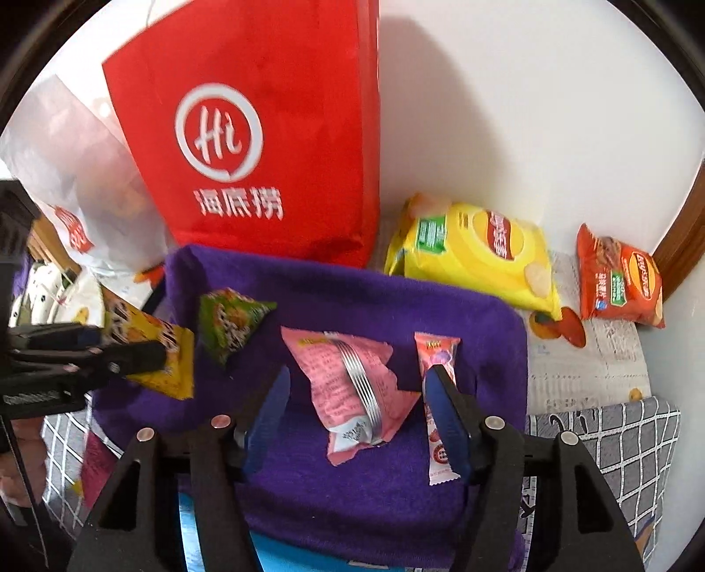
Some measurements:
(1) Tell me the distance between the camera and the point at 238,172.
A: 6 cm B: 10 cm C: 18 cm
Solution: C
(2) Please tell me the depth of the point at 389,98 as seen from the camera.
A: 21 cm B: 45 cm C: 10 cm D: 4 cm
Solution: A
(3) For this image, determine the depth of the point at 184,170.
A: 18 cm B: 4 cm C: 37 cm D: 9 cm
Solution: A
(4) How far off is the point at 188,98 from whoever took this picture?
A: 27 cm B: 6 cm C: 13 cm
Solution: C
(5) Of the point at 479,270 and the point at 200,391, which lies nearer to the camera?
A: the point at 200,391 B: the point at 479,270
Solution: A
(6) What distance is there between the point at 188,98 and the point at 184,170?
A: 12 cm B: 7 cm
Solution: B
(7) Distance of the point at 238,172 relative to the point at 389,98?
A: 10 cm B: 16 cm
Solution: B
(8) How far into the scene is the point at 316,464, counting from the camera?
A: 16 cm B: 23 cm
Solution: A
